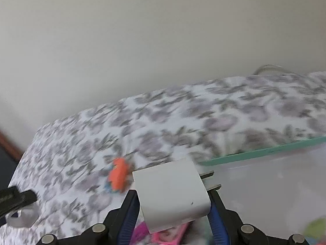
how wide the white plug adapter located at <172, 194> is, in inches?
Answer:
1.6
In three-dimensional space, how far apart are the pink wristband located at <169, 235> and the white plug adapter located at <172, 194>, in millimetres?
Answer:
182
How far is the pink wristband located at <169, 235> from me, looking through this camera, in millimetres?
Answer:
252
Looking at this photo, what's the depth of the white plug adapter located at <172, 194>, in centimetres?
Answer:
10.5
